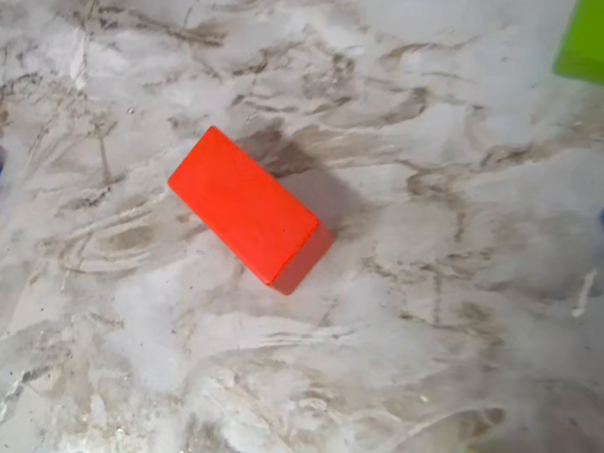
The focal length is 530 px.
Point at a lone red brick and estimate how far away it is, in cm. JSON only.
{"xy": [243, 204], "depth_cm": 20.1}
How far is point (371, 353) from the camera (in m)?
0.20
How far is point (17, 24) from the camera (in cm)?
30.4
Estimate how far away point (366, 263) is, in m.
0.21
